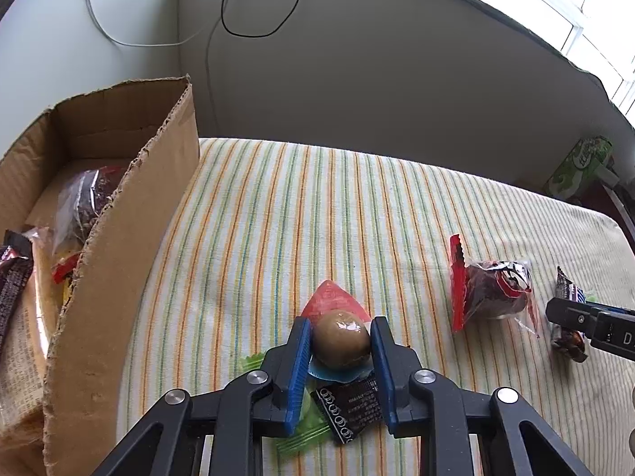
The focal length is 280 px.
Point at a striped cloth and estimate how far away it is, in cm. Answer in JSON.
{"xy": [269, 220], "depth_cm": 15.7}
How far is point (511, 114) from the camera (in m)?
0.53
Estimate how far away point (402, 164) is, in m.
0.21
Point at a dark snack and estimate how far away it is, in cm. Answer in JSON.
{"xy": [349, 408], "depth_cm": 10.6}
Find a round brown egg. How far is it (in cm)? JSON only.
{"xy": [339, 339], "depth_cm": 10.7}
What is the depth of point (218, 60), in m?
0.41
